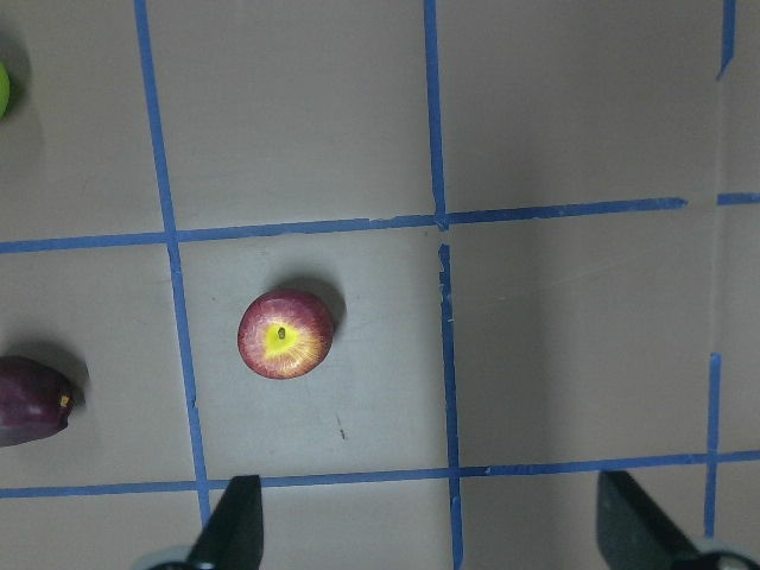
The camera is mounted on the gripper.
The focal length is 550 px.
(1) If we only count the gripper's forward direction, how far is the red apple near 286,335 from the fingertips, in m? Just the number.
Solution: 0.280
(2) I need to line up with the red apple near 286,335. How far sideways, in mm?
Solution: 90 to the left
